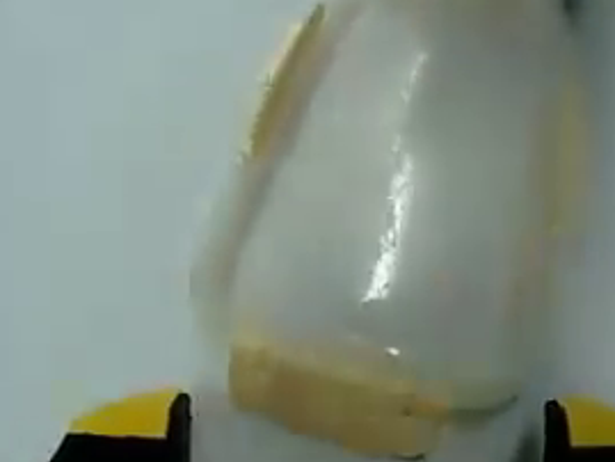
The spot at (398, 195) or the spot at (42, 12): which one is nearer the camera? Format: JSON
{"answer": "spot at (398, 195)"}
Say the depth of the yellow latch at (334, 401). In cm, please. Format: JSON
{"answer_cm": 14.1}
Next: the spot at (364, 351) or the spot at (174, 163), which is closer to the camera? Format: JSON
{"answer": "spot at (364, 351)"}
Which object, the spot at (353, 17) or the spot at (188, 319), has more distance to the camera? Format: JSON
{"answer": "spot at (353, 17)"}
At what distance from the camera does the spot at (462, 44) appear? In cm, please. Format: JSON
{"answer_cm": 19.0}
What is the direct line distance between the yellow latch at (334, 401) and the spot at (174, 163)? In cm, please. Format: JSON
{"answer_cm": 10.5}
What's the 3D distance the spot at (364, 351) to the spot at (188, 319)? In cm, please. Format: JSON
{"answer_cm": 5.8}
